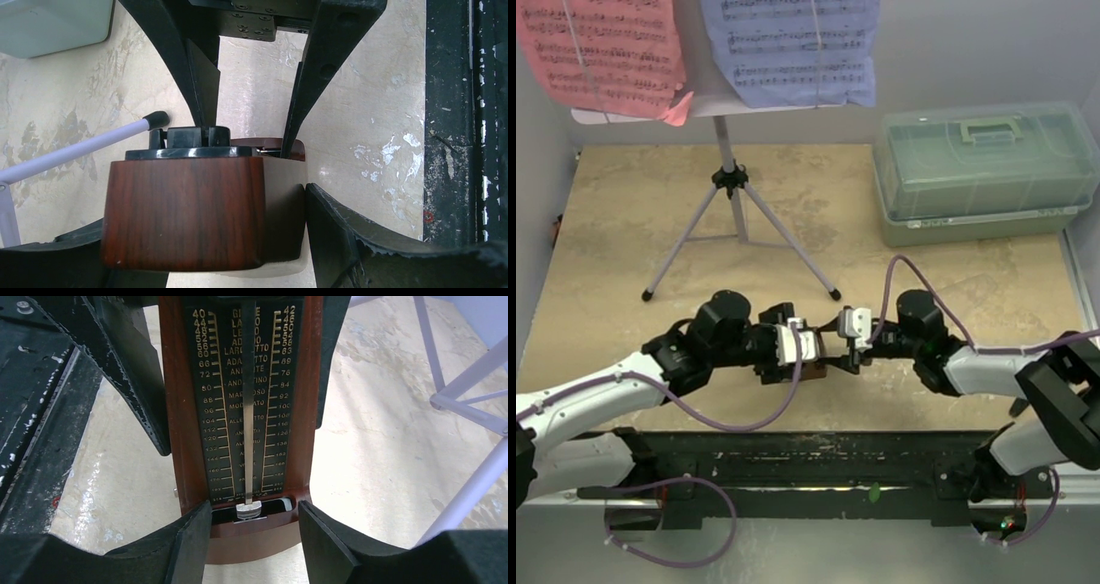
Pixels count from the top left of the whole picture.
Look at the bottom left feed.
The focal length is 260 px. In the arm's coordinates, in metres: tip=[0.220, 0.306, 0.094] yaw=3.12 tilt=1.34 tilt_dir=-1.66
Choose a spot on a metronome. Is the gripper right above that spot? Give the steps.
Metronome: at (239, 416)
Spot straight below the gripper: (254, 507)
Error right in the image ≈ -0.021 m
Error up in the image ≈ 0.013 m
Image right, in the arm's axes = (cos(yaw), sin(yaw)) = (cos(3.12), sin(3.12)) = (-1.000, 0.022)
Image up, in the arm's axes = (-sin(yaw), cos(yaw)) = (-0.022, -1.000)
Move = error right × image right + error up × image up = -0.021 × (-1.000, 0.022) + 0.013 × (-0.022, -1.000) = (0.021, -0.013) m
Goal = tip + move = (0.220, 0.306) + (0.021, -0.013) = (0.241, 0.293) m
Distance to move = √(0.021² + (-0.013)²) = 0.025 m
Lined up (within 0.02 m)? 0.025 ≥ 0.02, so no
